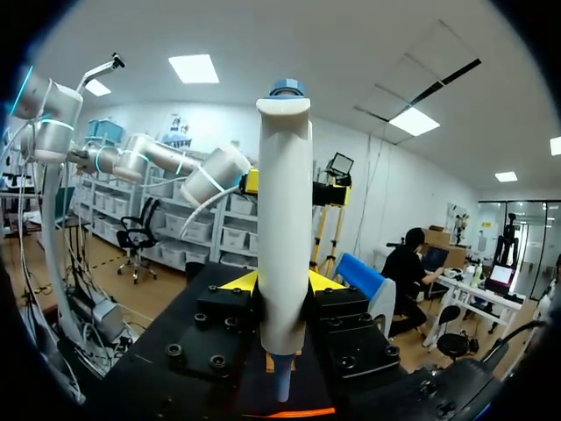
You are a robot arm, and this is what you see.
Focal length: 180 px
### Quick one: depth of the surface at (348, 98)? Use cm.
200.4 centimeters

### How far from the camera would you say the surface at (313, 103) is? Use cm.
233.0 centimeters

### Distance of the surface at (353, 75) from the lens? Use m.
1.535 meters

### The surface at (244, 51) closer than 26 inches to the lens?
no

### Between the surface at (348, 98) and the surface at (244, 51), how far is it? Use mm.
1403 millimeters

